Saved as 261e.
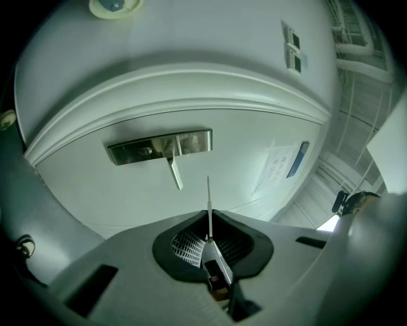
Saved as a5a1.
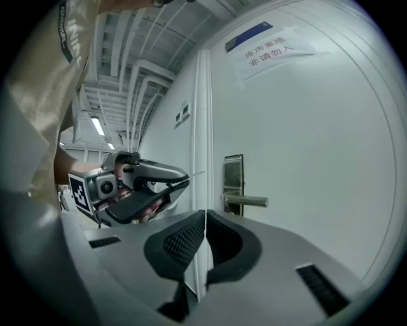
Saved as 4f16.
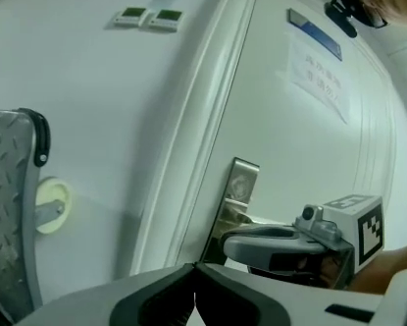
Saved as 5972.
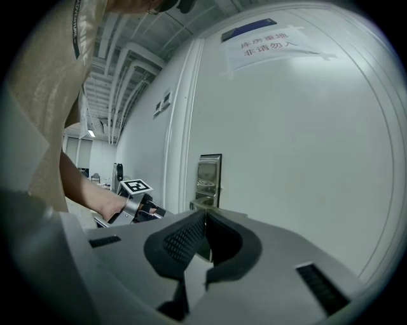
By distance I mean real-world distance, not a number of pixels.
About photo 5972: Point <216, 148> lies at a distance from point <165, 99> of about 48.7 centimetres.
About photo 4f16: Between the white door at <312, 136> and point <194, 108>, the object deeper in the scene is the white door at <312, 136>.
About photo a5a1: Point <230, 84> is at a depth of 33.4 centimetres.
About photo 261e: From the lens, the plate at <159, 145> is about 25.6 centimetres away.
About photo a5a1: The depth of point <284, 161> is 19.8 centimetres.
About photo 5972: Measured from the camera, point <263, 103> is 18.2 centimetres away.
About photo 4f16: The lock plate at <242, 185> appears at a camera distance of 35.3 centimetres.
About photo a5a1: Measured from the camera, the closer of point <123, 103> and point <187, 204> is point <187, 204>.
